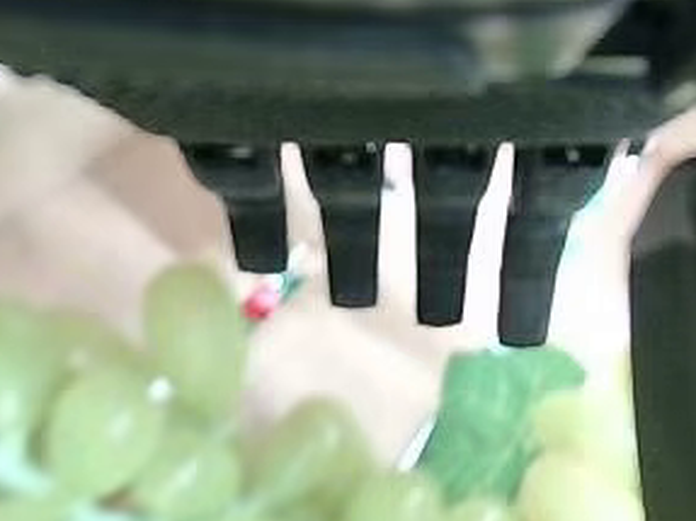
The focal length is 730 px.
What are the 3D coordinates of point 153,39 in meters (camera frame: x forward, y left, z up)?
(0.060, 0.014, 0.016)

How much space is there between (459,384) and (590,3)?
0.141 m

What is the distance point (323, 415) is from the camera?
13.9cm

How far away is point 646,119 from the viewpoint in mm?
71

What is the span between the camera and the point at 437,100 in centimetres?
7.1

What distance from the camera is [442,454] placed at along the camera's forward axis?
0.565 ft

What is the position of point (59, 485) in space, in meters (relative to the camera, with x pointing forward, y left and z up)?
(0.119, 0.047, -0.037)

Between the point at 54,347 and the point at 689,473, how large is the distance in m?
0.110

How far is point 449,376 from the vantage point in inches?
7.53

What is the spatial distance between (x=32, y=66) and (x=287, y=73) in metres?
0.020

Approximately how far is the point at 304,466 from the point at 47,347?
0.164ft

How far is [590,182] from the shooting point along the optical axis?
3.44 inches

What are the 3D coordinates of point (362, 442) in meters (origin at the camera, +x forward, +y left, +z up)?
(0.152, -0.003, -0.038)

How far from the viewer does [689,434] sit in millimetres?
61

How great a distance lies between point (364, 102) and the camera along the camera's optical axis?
73 millimetres

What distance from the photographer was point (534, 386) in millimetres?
169
